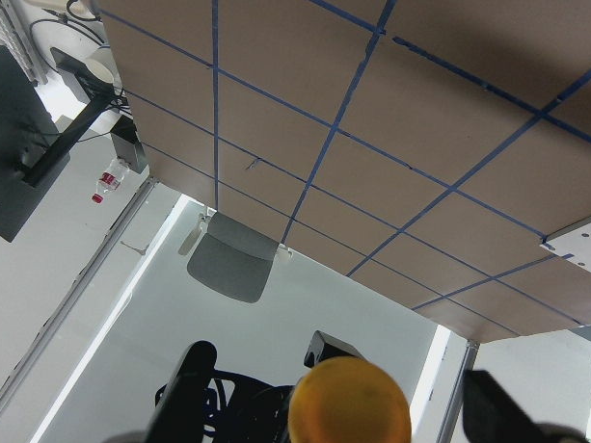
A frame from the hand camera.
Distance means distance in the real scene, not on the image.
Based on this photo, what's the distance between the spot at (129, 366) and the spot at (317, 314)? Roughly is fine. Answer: Somewhere around 0.9 metres.
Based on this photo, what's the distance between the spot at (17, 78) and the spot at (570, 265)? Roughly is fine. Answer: Somewhere around 1.3 metres.
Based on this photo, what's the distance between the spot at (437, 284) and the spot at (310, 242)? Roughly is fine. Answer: Somewhere around 0.4 metres.
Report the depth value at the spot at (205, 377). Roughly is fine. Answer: 0.3 metres or so.
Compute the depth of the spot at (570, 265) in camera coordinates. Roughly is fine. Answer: Somewhere near 0.9 metres.
